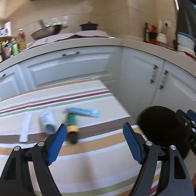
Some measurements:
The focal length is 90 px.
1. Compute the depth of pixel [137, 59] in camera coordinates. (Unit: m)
0.564
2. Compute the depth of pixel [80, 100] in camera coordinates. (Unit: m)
0.274
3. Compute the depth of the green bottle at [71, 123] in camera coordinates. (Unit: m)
0.181
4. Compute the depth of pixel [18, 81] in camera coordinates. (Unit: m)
0.487
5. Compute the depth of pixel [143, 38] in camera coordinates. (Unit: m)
0.713
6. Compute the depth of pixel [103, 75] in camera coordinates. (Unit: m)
0.769
